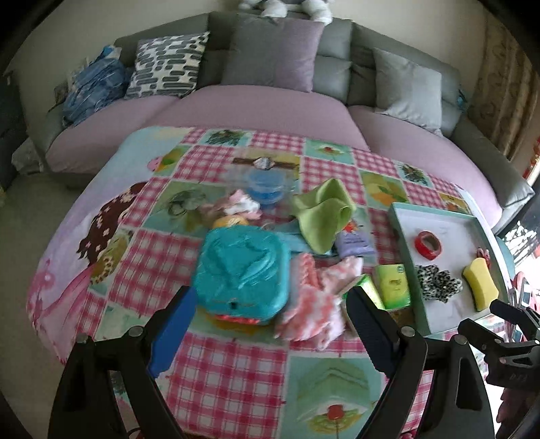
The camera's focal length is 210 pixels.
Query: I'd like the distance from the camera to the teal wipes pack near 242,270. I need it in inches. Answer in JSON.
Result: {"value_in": 6.5}
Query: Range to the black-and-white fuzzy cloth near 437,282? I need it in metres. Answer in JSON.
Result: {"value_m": 0.222}
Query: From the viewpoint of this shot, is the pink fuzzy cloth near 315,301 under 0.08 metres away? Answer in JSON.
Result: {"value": false}
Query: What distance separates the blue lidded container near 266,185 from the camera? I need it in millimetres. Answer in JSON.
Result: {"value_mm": 297}
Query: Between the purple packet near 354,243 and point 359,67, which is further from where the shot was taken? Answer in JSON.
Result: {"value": "point 359,67"}
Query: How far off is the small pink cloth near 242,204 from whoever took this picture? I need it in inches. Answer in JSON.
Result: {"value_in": 10.1}
